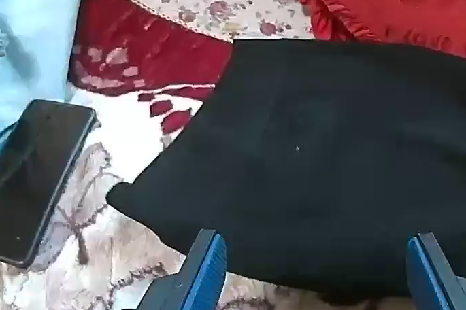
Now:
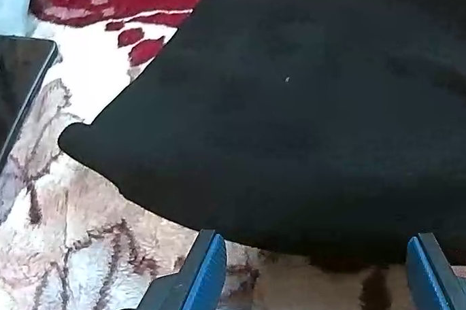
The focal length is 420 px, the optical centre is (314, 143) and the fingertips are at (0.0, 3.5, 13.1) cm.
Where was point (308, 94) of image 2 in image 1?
[320, 161]
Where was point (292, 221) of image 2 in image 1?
[303, 260]
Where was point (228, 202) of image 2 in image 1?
[251, 250]
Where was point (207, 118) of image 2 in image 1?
[234, 182]
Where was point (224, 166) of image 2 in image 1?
[247, 222]
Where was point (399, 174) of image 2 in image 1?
[397, 228]
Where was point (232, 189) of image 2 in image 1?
[254, 239]
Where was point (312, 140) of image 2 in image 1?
[324, 199]
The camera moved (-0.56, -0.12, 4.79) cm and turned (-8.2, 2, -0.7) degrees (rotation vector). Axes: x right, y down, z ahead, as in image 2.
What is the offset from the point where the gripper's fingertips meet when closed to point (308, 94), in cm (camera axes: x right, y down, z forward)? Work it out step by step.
Match in image 1: (320, 161)
Lens distortion: small
With the camera's turn undone = (320, 161) rotated by (8.2, -2, 0.7) degrees = (305, 101)
Disparity in y = 101 - 94 = 7 px, too small to triangulate
Depth by eye ≈ 24.1 cm
Right of the camera = (x - centre x) * depth / focal length = (308 - 314) * 24.1 / 420 = -0.3 cm
Down from the camera = (y - centre y) * depth / focal length = (94 - 143) * 24.1 / 420 = -2.8 cm
From the fingertips = (right, down, depth) - fingertips = (-0.3, -2.8, 24.1) - (0.0, 3.5, 13.1) = (-0.3, -6.3, 11.0) cm
If I closed now, would that point be between the fingertips? no
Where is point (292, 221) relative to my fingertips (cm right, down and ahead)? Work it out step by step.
Match in image 1: (303, 260)
Lens distortion: too large to triangulate
Depth by eye ≈ 17.8 cm
Right of the camera = (x - centre x) * depth / focal length = (292 - 314) * 17.8 / 420 = -0.9 cm
Down from the camera = (y - centre y) * depth / focal length = (221 - 143) * 17.8 / 420 = 3.3 cm
From the fingertips = (right, down, depth) - fingertips = (-0.9, 3.3, 17.8) - (0.0, 3.5, 13.1) = (-0.9, -0.2, 4.7) cm
If I closed now, would that point be between the fingertips? no
